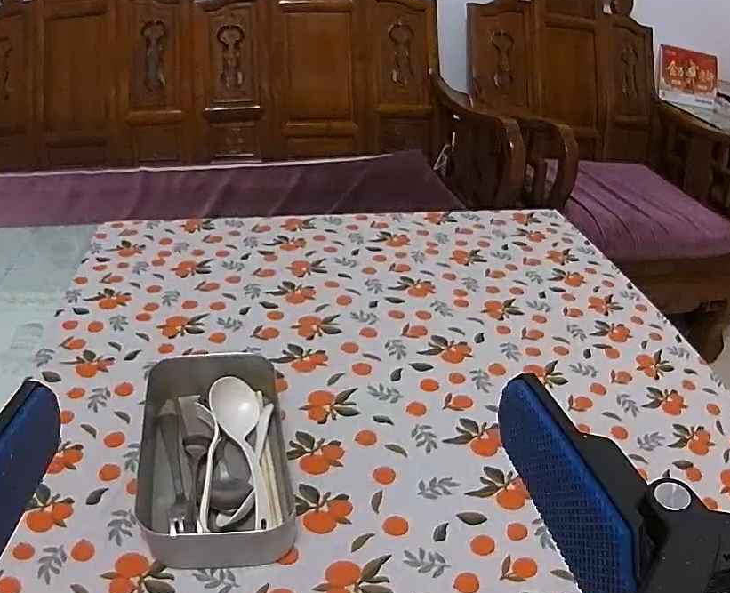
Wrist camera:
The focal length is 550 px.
How far away from the viewer does the orange-patterned tablecloth at (415, 336) sit?
Close to 26.2 in.

What depth would a depth sensor at the camera report for the carved wooden sofa at (140, 69)?
Somewhere near 52.6 in.

how far away is the matching armchair at (620, 123) from the camera in this shot
Around 63.4 in.

Which one is more in the foreground, the white plastic spoon at (235, 407) or the surface at (437, 191)?
The white plastic spoon at (235, 407), it seems.

